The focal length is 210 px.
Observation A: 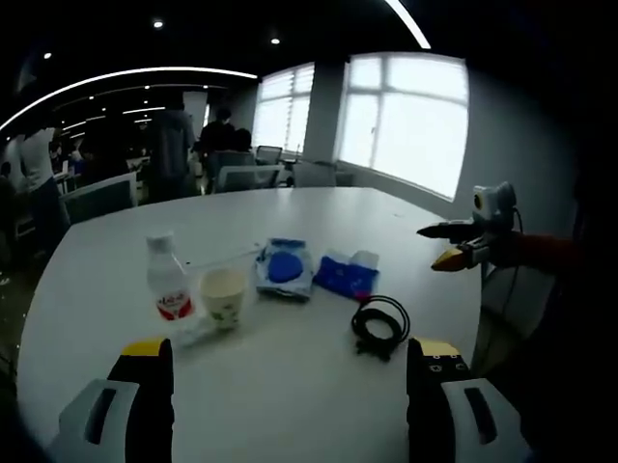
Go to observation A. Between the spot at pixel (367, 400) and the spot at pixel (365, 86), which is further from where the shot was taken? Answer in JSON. {"result": "spot at pixel (365, 86)"}
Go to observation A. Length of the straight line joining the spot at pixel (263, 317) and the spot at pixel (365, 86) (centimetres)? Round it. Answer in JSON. {"result_cm": 315}
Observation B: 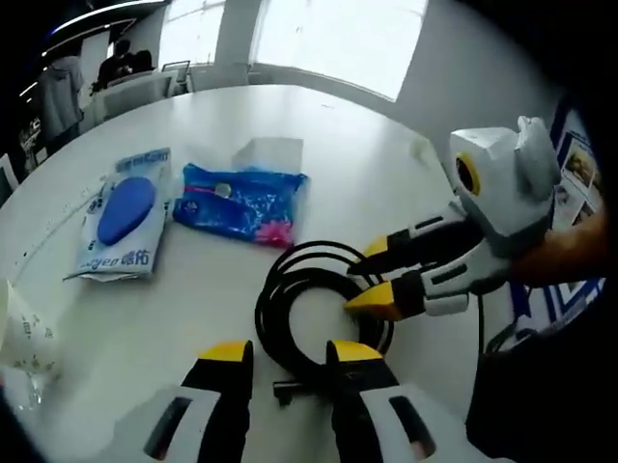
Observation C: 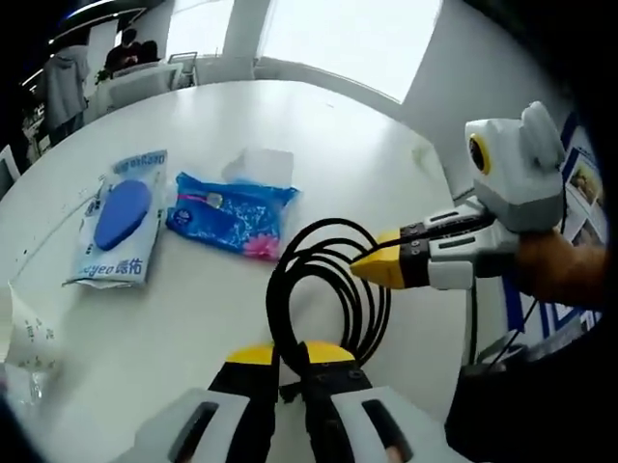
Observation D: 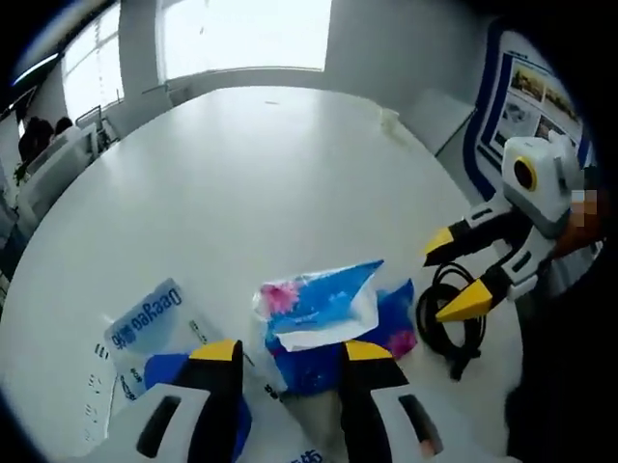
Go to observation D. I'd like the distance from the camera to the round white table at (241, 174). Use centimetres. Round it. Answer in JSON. {"result_cm": 32}
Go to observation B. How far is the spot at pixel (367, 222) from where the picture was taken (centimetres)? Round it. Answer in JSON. {"result_cm": 24}
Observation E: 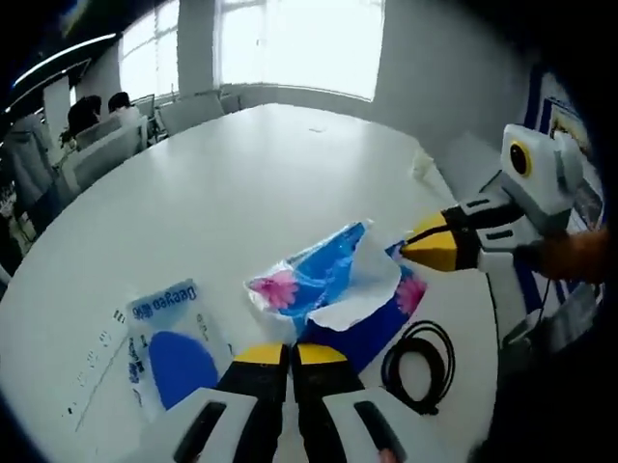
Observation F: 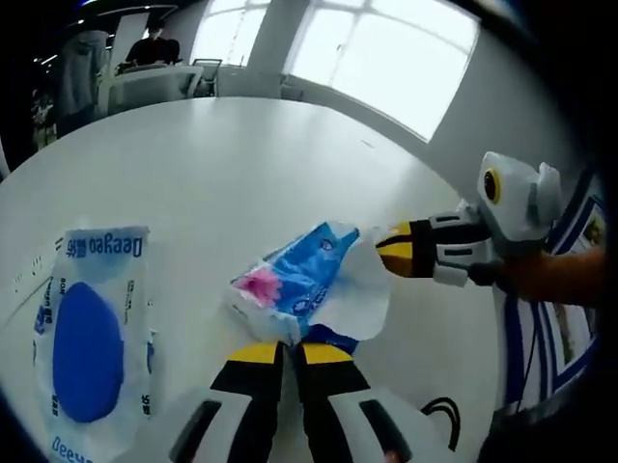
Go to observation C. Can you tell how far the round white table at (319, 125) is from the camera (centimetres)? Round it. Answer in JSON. {"result_cm": 45}
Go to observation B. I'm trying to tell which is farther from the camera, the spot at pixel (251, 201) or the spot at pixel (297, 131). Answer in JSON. {"result": "spot at pixel (297, 131)"}
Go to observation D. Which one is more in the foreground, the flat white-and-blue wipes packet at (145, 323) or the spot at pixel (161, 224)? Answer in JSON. {"result": "flat white-and-blue wipes packet at (145, 323)"}
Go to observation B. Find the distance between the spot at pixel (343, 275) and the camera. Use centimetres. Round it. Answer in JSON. {"result_cm": 19}
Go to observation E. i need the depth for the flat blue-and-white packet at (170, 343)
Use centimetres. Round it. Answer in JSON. {"result_cm": 18}
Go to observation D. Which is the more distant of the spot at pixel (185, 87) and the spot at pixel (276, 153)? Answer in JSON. {"result": "spot at pixel (185, 87)"}
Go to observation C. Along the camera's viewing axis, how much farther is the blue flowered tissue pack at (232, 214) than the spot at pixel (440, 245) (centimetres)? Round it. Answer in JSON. {"result_cm": 10}
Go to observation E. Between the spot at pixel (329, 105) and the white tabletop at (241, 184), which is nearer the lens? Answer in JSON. {"result": "white tabletop at (241, 184)"}
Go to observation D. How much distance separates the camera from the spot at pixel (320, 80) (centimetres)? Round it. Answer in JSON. {"result_cm": 142}
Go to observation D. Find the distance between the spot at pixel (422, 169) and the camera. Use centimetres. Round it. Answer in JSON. {"result_cm": 37}
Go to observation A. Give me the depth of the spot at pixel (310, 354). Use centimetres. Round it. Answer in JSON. {"result_cm": 28}
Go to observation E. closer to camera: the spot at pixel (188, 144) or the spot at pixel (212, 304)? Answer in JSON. {"result": "spot at pixel (212, 304)"}
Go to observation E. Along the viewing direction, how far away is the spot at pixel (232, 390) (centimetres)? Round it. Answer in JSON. {"result_cm": 6}
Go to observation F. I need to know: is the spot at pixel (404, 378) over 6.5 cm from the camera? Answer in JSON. {"result": true}
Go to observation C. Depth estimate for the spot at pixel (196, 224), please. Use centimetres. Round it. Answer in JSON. {"result_cm": 20}
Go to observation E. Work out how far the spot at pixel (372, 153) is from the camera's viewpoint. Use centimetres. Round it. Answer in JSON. {"result_cm": 60}
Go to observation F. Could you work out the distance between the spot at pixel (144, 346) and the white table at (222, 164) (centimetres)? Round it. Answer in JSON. {"result_cm": 26}
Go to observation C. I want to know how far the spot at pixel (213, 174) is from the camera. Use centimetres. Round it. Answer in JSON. {"result_cm": 27}
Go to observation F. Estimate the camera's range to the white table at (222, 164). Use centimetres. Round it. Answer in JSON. {"result_cm": 27}
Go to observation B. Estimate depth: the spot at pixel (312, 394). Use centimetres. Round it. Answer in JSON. {"result_cm": 12}
